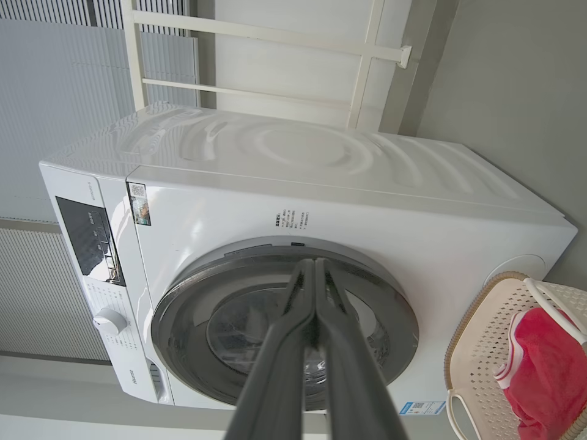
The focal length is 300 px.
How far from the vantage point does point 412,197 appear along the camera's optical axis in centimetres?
47.2

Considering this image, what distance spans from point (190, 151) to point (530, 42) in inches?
29.35

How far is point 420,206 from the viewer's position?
1.465 feet

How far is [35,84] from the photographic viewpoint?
1315 millimetres

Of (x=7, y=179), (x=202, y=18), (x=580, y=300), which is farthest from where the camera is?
(x=7, y=179)

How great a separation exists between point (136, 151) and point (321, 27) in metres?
1.000

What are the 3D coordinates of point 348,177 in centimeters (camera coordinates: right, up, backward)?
(9.4, 7.2, -52.0)

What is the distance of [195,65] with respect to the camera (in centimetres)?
125.6

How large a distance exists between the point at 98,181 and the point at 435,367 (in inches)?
27.74

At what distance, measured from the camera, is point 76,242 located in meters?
0.471

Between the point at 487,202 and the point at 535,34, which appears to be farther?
the point at 535,34

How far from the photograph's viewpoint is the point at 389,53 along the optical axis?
1.164 metres

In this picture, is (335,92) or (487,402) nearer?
(487,402)

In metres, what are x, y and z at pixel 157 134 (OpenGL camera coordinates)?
(-0.262, 0.163, -0.596)

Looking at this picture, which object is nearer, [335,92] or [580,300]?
[580,300]

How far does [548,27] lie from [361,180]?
52.1cm

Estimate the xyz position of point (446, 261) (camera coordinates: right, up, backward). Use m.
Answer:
(0.246, -0.067, -0.471)

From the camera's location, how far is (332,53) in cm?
121.7

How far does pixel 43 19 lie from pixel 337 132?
1.289 meters

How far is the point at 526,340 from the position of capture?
42.6 cm

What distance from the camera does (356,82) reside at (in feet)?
3.988

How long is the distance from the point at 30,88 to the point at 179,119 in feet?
3.646

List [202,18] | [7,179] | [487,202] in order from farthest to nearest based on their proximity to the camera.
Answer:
[7,179], [202,18], [487,202]
